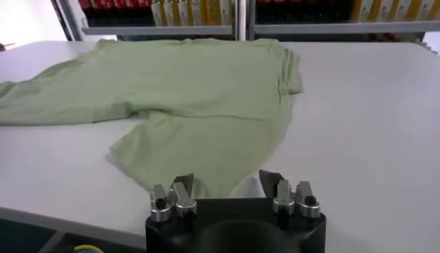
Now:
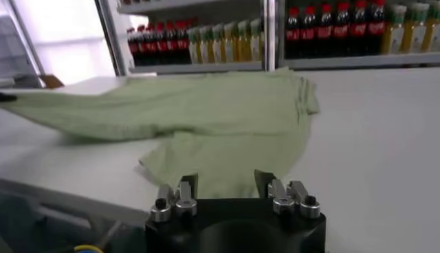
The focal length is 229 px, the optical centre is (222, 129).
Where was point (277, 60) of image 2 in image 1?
[248, 25]
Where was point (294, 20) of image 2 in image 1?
out of view
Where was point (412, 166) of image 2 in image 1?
[380, 156]
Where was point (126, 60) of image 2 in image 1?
[78, 18]
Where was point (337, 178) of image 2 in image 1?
[311, 171]
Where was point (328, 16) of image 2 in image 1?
out of view
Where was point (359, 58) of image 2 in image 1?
[330, 25]
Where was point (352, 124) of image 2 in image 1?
[325, 107]
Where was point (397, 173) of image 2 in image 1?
[367, 164]
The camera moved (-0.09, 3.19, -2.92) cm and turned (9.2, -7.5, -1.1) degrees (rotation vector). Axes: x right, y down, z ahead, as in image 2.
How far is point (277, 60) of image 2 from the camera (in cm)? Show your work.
Same point in image 1: (248, 25)
Lens distortion: small
With the camera's turn undone = (248, 25) rotated by (-9.2, 7.5, 1.1) degrees = (278, 66)
Disparity in y = 66 - 60 = 6 px, too small to triangulate
Depth by eye: about 111.1 cm
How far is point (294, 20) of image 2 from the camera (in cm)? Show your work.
Same point in image 1: out of view, so can't triangulate
Depth by eye: about 108.8 cm
